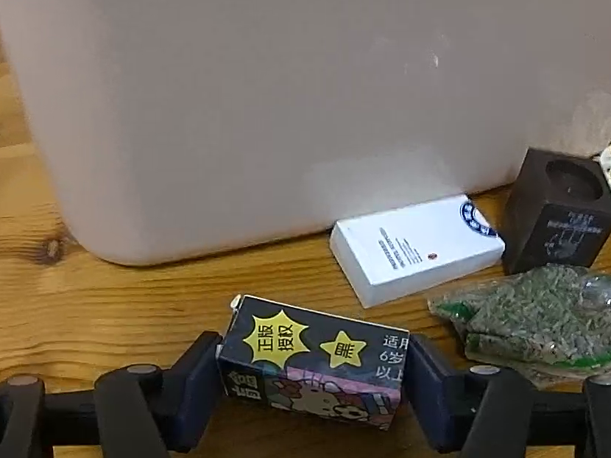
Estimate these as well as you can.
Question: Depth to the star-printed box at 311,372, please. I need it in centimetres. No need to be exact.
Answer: 13 centimetres

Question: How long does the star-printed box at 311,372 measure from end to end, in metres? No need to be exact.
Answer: 0.05 metres

